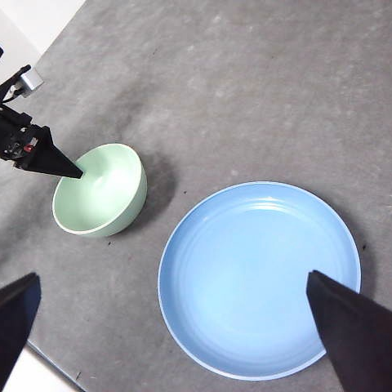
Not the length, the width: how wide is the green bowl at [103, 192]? 5.2 in.
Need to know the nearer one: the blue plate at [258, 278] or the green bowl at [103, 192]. The blue plate.
